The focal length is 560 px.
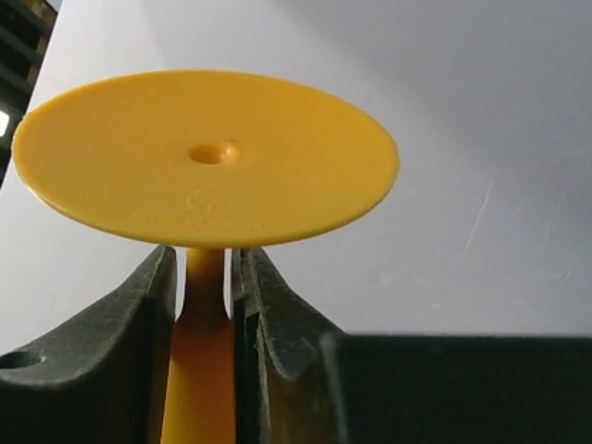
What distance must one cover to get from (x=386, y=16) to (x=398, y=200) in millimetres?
238

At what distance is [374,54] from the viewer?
717 millimetres

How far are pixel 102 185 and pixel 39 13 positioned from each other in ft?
9.360

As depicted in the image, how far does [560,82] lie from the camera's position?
0.707 m

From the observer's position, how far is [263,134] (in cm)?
11.4

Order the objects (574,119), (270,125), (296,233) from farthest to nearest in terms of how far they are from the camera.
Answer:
1. (574,119)
2. (270,125)
3. (296,233)

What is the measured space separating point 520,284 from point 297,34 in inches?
16.27

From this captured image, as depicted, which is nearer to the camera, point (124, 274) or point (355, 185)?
point (355, 185)

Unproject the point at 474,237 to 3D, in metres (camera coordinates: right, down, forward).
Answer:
(0.214, 0.018, 0.701)

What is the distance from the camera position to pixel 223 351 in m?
0.118

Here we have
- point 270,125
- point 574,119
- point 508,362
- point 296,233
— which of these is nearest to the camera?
point 508,362

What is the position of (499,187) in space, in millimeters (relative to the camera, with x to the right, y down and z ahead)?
(244, -42, 703)

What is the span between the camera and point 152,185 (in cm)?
9.9

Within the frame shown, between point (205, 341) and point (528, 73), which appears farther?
point (528, 73)

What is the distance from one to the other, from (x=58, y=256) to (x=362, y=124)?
69.0cm

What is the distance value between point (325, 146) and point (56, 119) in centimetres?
5.7

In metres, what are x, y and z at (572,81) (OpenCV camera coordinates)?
(0.335, -0.172, 0.707)

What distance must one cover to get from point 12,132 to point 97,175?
9.382 feet

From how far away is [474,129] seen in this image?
0.708 meters

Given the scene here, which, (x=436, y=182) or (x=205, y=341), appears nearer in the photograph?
(x=205, y=341)

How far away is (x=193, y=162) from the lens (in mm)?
106

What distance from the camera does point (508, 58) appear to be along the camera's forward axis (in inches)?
27.99

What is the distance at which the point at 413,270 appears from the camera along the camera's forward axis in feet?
2.304
